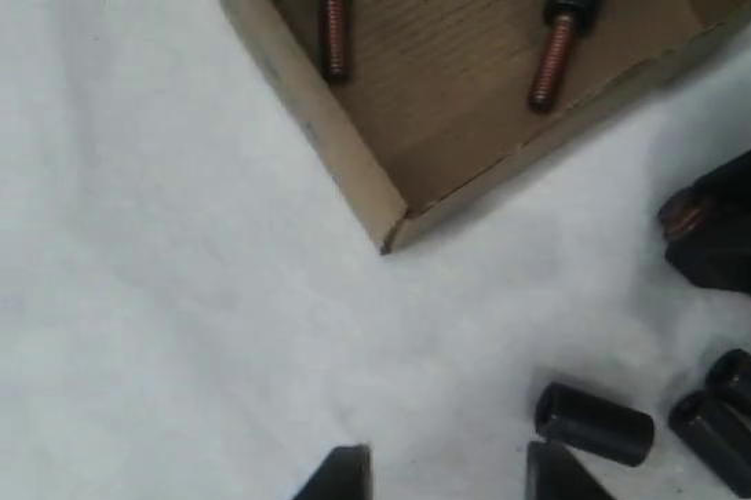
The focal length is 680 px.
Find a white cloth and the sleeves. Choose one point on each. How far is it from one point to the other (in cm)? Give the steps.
White cloth: pixel (167, 346), depth ~ 20.5 cm
Sleeves: pixel (593, 423), depth ~ 21.3 cm
Offset across the image ~ 13.2 cm
Depth offset = 21.3 - 20.5 = 0.8 cm
Distance = sqrt(offset across the image**2 + depth offset**2) = sqrt(13.2**2 + 0.8**2) = 13.2 cm
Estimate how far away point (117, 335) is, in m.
0.202
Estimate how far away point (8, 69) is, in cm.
20.3
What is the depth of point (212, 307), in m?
0.208
